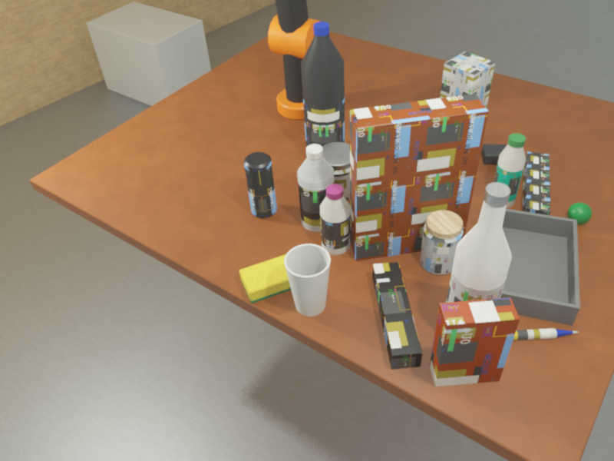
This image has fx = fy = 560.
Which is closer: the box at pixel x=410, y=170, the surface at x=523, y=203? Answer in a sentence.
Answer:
That would be the box at pixel x=410, y=170.
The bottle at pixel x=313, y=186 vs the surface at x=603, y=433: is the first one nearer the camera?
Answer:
yep
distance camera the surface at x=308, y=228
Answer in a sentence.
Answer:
Its depth is about 44.0 inches.
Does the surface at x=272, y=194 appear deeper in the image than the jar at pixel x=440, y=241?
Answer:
yep
